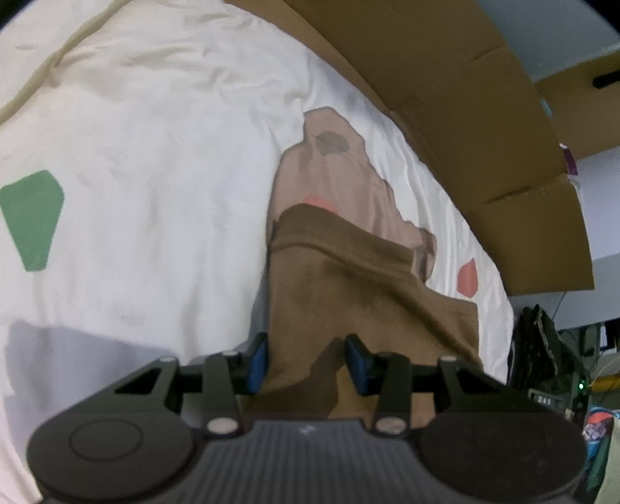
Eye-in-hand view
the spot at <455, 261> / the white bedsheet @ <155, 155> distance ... 33.4 cm.
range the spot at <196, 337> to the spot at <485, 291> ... 43.8 cm.
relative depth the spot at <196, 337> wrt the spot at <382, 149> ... -13.6 cm.
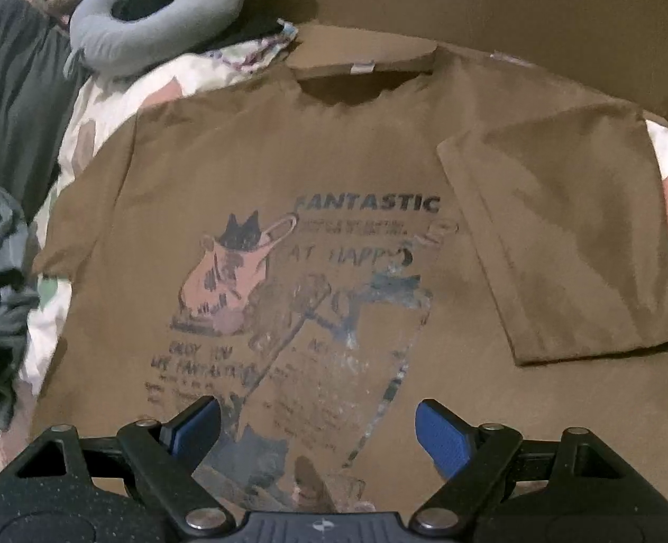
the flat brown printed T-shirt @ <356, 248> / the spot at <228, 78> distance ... 34.0 cm.
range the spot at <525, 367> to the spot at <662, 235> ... 14.9 cm.
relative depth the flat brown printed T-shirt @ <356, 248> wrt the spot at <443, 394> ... 6.7 cm.
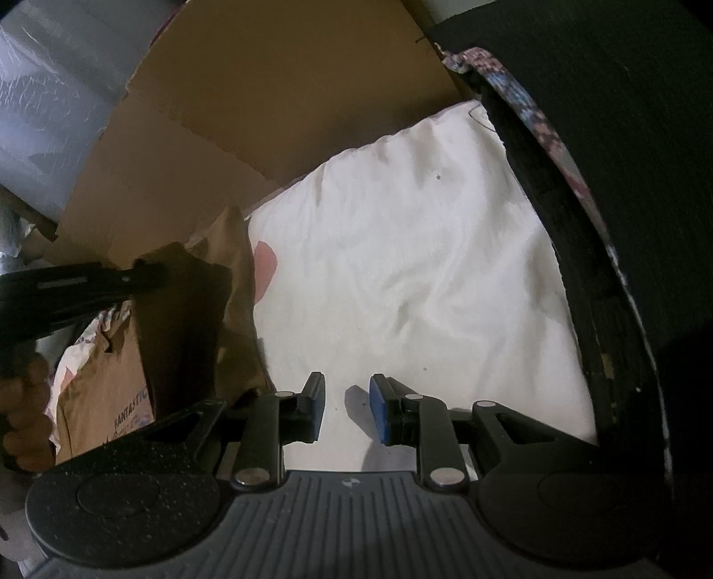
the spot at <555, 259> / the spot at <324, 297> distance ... 14.9 cm.
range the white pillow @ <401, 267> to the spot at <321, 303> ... 6.3 cm.
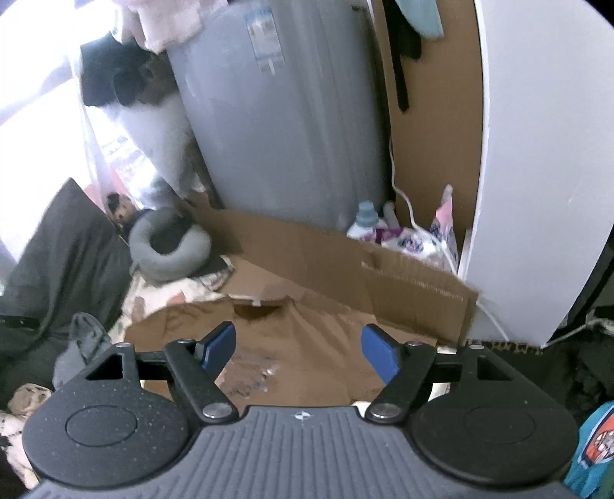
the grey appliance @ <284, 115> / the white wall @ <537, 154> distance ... 48.0 cm.
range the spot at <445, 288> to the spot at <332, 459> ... 52.0 cm.
